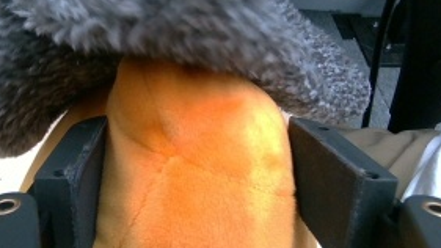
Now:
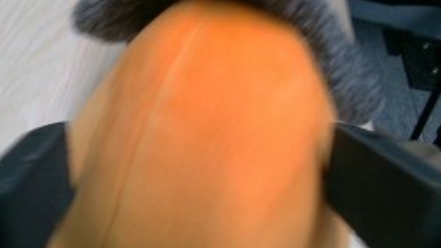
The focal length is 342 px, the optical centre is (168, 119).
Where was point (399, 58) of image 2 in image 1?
[354, 41]
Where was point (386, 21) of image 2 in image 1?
[335, 8]
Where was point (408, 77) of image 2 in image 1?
[366, 57]
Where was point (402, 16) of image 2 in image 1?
[348, 1]
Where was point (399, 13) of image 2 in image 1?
out of view
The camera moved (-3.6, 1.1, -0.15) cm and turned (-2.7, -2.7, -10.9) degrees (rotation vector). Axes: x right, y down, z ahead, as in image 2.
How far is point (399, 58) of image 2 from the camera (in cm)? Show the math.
In image 1: (354, 41)
Lens distortion: small
With the camera's turn undone = (354, 41) rotated by (2.7, 2.7, 10.9) degrees = (391, 61)
Disparity in x = 391 - 399 = -8 px, too small to triangulate
Depth by eye ≈ 127.1 cm
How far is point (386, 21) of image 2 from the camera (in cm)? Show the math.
In image 1: (335, 8)
Lens distortion: small
With the camera's turn undone = (335, 8) rotated by (2.7, 2.7, 10.9) degrees = (379, 24)
Disparity in x = 379 - 386 = -7 px, too small to triangulate
Depth by eye ≈ 132.8 cm
